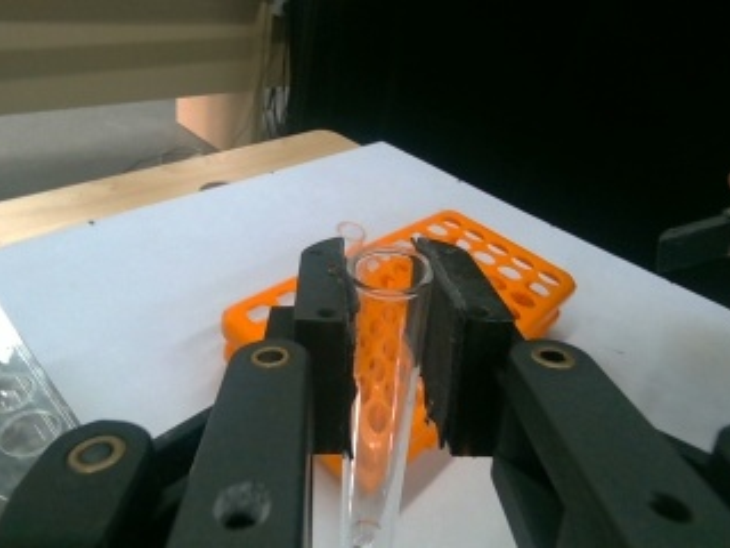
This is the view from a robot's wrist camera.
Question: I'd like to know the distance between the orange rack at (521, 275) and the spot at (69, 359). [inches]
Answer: 12in.

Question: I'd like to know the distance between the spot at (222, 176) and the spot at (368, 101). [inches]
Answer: 42in.

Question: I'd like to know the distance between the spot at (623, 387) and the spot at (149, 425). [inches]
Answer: 13in.

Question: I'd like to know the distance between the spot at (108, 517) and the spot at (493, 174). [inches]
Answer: 52in.

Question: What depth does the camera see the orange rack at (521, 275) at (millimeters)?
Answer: 374mm.

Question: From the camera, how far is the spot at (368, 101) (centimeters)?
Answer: 151cm.

